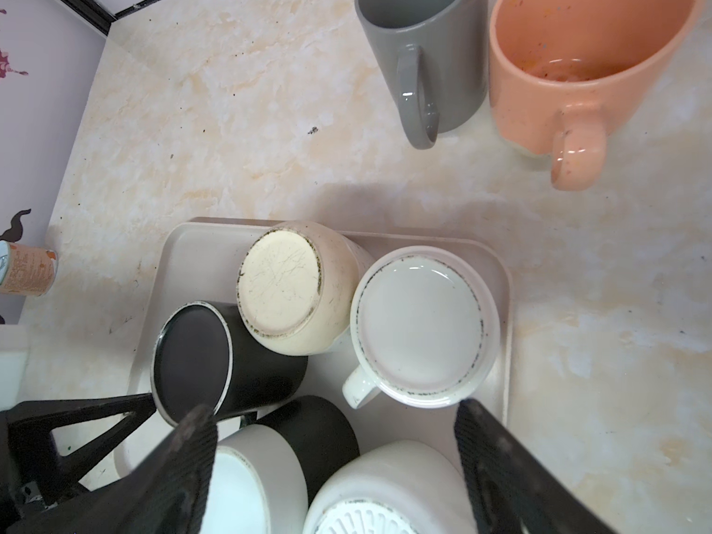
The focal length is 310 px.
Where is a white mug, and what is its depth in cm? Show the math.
Pixel: (424, 308)
Edges: (350, 327), (499, 327)
Size in the image = 499 - 350 = 149 px
Physical size ~ 8.0 cm
Distance = focal length * physical size / size in the image = 310 * 8.0 / 149 = 16.6 cm
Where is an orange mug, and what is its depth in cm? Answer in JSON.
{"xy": [586, 34], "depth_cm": 21.7}
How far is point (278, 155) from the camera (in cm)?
35.9
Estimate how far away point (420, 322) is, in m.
0.172
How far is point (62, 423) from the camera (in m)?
0.209
